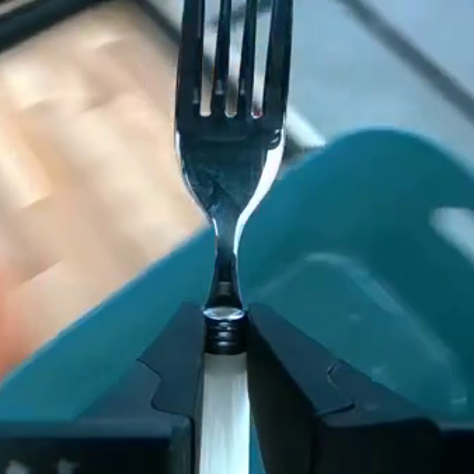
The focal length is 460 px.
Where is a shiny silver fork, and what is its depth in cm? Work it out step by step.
Pixel: (230, 145)
Endpoints: (182, 172), (273, 178)
Size in the image = √((273 - 182)² + (178 - 172)²) = 91 px
Real size ≈ 2.0 cm
Depth = focal length · real size / size in the image = 460 · 2.0 / 91 = 10.1 cm
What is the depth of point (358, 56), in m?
1.515
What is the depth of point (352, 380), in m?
0.069
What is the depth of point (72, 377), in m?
0.218
